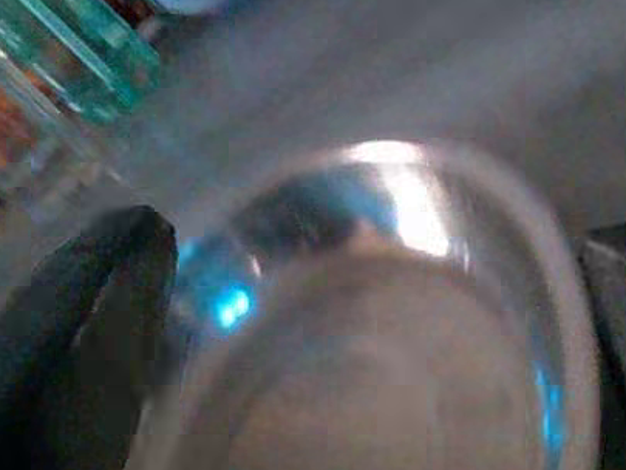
How much distance lies between the surface at [300, 82] and the surface at [79, 31], point to point, in m?

Estimated: 0.202 m.

how far between the surface at [538, 260] and the surface at [215, 297]
Answer in m.

My estimate is 0.107 m.

Which is further off, the surface at [108, 20] or the surface at [614, 374]?

The surface at [108, 20] is the farther one.

What's the distance to the surface at [538, 260] from the camera position, in m?

Depth: 0.122 m.

What's the z-distance of the surface at [215, 297] from the camera, in m?

Close to 0.197 m.

